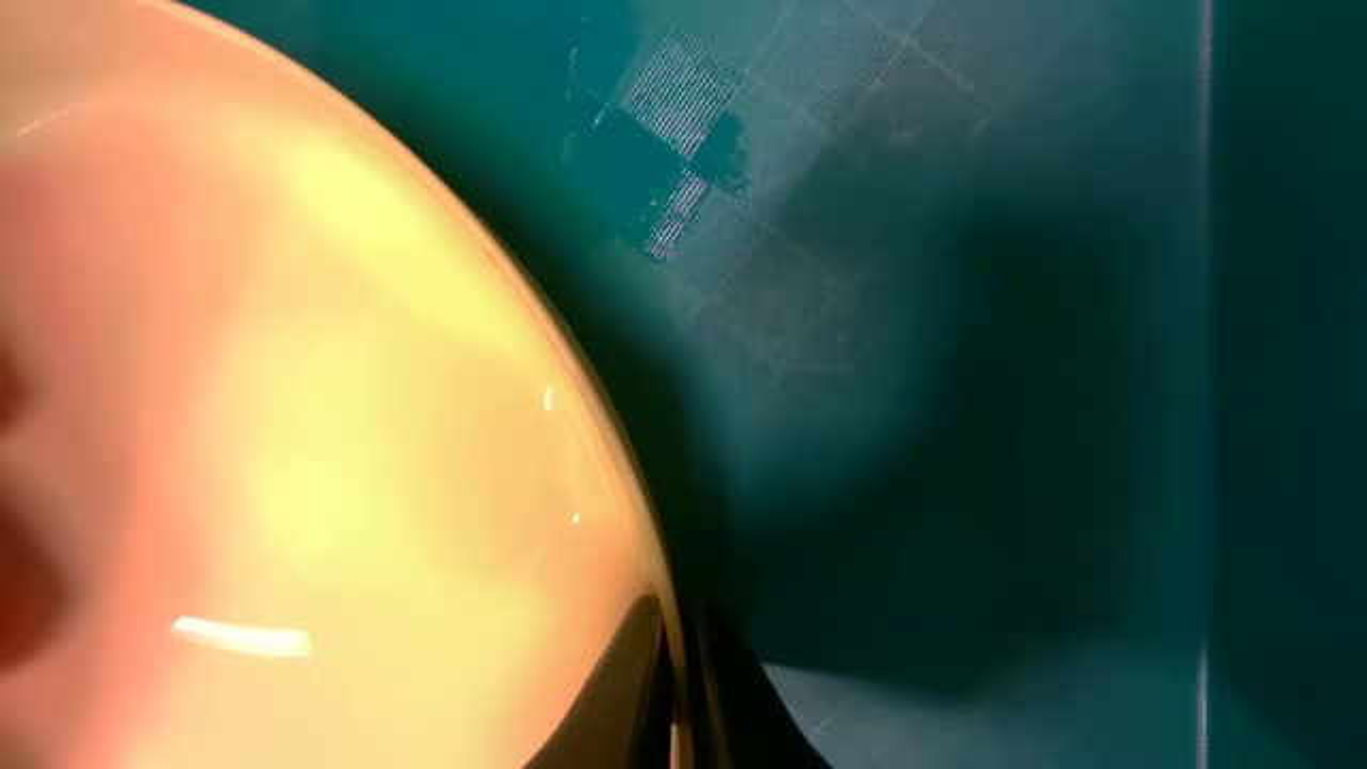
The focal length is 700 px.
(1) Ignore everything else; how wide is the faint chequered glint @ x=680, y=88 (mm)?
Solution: roughly 11 mm
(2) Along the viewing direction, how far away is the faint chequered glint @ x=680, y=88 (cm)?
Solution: roughly 8.5 cm
